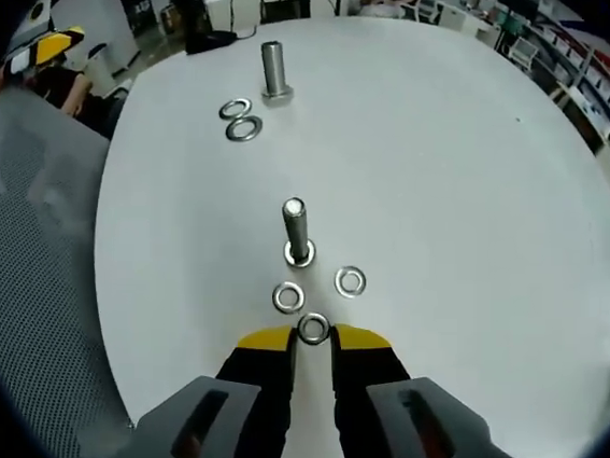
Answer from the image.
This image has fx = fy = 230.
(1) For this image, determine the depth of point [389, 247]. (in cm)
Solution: The camera is 14.5 centimeters from point [389, 247].
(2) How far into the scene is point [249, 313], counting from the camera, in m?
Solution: The depth is 0.130 meters.
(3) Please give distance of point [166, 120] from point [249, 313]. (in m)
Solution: 0.243 meters
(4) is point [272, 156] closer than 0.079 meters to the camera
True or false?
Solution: false
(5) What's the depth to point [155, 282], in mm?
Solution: 138 millimeters or so.
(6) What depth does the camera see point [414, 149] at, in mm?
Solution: Approximately 181 millimeters.
